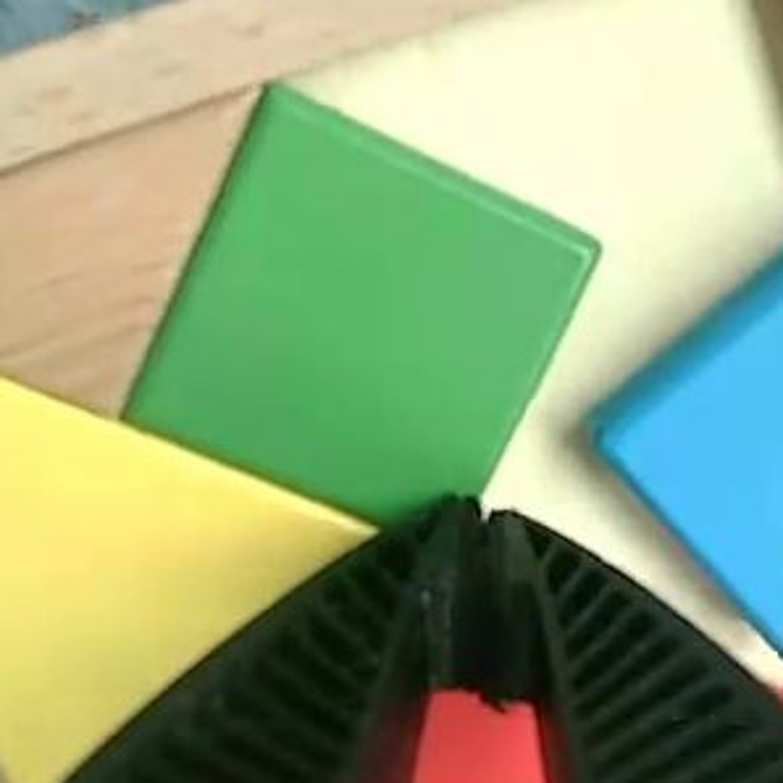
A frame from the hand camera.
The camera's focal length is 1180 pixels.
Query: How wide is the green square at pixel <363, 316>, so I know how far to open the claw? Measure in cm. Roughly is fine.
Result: 3
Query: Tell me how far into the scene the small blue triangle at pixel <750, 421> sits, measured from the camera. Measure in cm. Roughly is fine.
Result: 12
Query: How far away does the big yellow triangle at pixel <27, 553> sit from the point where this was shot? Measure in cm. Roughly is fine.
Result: 11
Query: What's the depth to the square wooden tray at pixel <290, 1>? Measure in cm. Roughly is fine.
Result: 11
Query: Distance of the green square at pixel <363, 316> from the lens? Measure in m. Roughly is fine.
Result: 0.11
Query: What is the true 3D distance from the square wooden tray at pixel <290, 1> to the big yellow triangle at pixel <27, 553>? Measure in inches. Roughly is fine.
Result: 2
